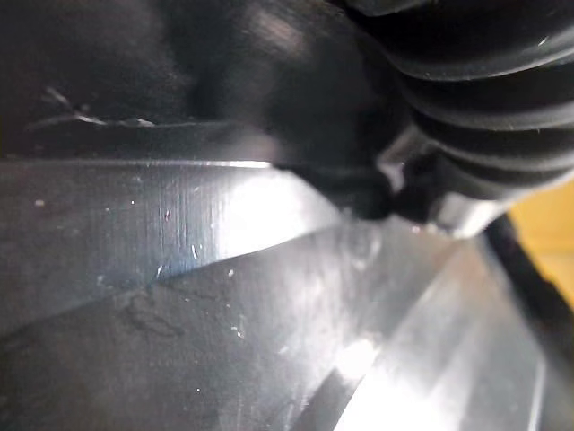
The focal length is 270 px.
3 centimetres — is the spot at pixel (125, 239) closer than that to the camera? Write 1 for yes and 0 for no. 0
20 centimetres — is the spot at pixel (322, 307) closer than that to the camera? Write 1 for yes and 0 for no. 1
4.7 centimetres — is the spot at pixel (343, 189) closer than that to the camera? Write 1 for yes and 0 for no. 0
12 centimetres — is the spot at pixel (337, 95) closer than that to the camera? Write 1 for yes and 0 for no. 1
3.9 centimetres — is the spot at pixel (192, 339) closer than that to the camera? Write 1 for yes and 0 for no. 0
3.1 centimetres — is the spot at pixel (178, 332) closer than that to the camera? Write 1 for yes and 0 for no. 0
